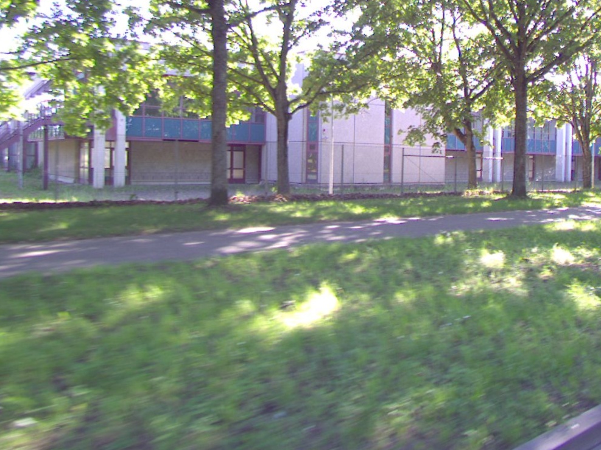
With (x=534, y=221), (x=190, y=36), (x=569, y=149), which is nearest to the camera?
(x=534, y=221)

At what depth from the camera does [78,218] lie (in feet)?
36.5

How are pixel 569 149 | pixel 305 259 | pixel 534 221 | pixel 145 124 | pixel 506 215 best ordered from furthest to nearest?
pixel 569 149 → pixel 145 124 → pixel 506 215 → pixel 534 221 → pixel 305 259

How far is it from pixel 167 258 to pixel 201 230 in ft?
9.19

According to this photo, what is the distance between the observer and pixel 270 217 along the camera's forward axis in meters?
12.1

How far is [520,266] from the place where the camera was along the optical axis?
316 inches

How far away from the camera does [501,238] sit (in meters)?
10.1

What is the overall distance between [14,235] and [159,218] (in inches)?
115

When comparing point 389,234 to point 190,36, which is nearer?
point 389,234

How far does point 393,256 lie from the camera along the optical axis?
26.9ft

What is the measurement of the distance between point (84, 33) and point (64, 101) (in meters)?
2.32

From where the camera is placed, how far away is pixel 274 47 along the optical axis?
22.3 meters

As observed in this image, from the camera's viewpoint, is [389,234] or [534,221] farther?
[534,221]

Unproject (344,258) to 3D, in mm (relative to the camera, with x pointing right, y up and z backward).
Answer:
(585, -422, -7965)

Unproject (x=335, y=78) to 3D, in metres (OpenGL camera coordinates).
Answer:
(1.17, 4.65, -19.59)

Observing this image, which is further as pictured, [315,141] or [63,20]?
[315,141]

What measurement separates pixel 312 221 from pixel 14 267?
626cm

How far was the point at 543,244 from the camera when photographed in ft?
32.2

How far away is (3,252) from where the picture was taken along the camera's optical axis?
7976mm

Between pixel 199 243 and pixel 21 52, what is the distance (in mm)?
12156

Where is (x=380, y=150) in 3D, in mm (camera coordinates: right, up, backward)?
(5082, 4557, -37854)

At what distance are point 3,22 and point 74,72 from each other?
4.50 meters

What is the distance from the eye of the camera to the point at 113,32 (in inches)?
733
